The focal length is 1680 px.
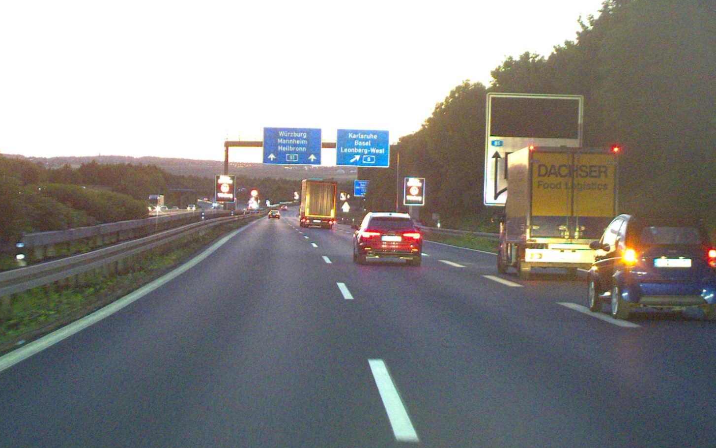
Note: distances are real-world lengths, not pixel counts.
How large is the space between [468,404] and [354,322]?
9.90 meters

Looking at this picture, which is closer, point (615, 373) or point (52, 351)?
point (615, 373)

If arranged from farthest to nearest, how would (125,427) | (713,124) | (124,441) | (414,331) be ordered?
(713,124) > (414,331) > (125,427) > (124,441)

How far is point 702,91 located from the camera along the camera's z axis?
6156cm

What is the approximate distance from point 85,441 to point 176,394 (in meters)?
3.18

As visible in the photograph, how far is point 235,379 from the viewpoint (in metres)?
15.4

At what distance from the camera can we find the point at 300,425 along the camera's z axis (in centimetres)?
1221

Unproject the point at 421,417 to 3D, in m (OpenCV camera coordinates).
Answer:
(0.48, 1.45, 12.70)

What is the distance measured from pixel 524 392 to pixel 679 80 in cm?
4921

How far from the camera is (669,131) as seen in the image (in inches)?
2821

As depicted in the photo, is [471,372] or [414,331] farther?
[414,331]

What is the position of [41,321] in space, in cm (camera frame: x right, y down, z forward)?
(-416, 127, 2203)

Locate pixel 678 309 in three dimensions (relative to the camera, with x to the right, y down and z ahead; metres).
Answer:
(4.37, 1.16, 23.04)

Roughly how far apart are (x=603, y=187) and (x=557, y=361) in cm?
1950

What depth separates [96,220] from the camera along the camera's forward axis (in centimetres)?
3100

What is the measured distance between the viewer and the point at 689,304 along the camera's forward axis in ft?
75.8

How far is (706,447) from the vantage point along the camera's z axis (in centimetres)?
1108

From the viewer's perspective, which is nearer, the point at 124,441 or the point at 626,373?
the point at 124,441

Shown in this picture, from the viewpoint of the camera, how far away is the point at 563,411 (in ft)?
43.4

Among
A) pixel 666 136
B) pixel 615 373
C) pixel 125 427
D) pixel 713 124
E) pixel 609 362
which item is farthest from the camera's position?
pixel 666 136

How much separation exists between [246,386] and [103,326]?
24.7 ft

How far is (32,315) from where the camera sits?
76.0 feet

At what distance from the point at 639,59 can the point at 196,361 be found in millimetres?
50196
